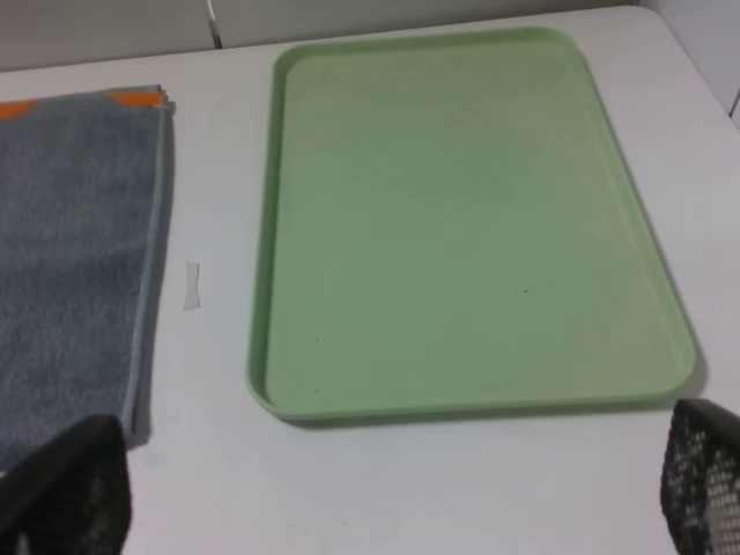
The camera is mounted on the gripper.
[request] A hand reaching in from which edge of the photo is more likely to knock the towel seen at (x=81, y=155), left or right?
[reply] left
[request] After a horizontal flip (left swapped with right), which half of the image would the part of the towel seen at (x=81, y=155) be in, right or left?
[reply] right
